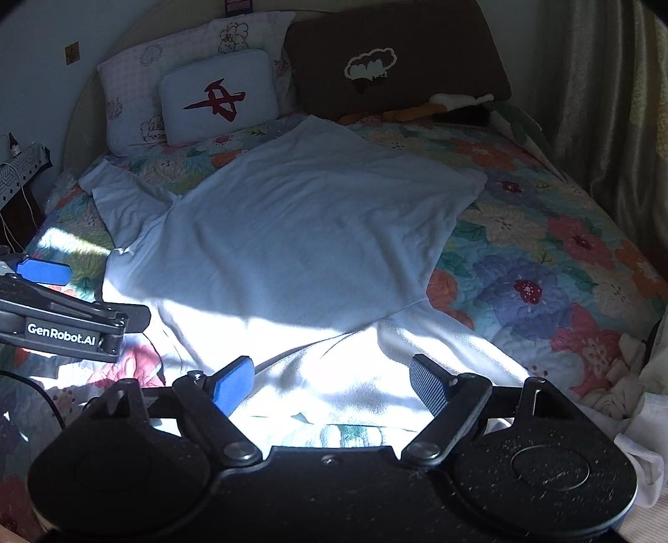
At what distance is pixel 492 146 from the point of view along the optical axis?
70.4cm

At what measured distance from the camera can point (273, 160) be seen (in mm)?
628

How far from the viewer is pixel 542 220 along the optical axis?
0.49 metres

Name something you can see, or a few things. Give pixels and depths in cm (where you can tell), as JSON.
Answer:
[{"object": "plush toy", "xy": [454, 102], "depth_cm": 73.7}, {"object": "curtain", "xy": [605, 104]}, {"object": "bedside table", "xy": [21, 166]}, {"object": "brown cushion", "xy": [397, 62], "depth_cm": 67.2}]

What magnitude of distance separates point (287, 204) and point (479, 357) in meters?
0.39

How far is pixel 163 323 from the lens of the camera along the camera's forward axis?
13.68 inches

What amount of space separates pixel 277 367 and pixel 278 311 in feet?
0.28

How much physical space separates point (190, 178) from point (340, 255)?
1.460ft

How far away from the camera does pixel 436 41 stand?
635 millimetres

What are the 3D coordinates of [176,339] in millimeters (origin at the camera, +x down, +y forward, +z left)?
(57, 330, 181)

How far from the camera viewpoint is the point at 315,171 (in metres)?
0.58

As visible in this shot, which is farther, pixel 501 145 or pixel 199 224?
pixel 501 145

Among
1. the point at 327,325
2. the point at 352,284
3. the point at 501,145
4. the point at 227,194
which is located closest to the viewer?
the point at 327,325

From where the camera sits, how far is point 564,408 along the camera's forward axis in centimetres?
6.4

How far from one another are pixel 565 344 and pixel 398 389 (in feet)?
0.77

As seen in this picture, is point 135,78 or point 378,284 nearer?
point 378,284

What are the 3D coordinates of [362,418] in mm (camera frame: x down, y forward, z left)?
(114, 263, -28)

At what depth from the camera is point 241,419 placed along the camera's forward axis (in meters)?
0.27
